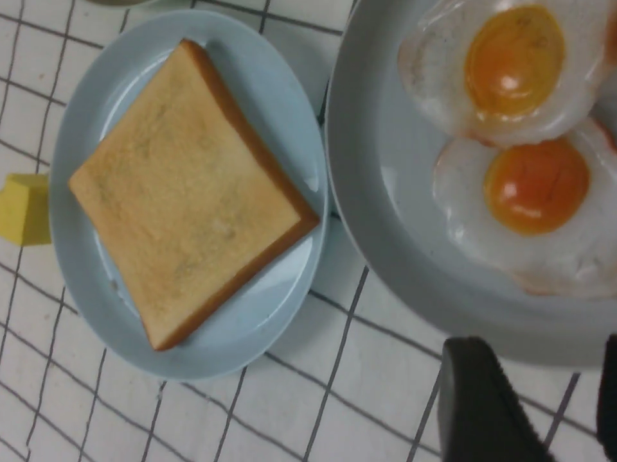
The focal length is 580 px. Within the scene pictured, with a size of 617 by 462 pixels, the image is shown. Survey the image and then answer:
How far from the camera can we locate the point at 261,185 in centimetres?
28.1

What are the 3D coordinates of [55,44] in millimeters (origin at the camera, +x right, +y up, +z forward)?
(-162, 120, 379)

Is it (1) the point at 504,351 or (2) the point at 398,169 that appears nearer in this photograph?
(1) the point at 504,351

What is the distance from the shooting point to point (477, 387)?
0.09m

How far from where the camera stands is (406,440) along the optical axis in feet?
0.87

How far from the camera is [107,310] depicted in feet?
1.14

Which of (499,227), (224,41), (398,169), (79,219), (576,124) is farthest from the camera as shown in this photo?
(79,219)

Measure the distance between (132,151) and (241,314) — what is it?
0.11m

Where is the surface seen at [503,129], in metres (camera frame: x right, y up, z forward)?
(0.077, 0.040, 0.231)

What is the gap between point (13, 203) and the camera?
0.35 meters

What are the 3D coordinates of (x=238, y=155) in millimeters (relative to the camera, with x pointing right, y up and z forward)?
(-35, 37, 288)

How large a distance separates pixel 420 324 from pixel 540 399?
5.7 centimetres

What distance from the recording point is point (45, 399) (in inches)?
15.40

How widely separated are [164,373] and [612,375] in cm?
25.3

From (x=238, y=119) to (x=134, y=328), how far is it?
0.456 feet

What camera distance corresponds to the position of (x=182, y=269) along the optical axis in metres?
0.31

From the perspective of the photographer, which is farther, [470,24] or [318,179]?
[318,179]

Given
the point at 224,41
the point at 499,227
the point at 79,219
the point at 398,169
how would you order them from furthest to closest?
the point at 79,219, the point at 224,41, the point at 398,169, the point at 499,227

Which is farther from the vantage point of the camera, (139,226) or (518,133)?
(139,226)

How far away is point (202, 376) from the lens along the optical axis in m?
0.30

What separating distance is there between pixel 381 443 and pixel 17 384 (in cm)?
27.2

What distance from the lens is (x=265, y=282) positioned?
29.9cm

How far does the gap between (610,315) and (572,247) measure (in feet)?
0.09
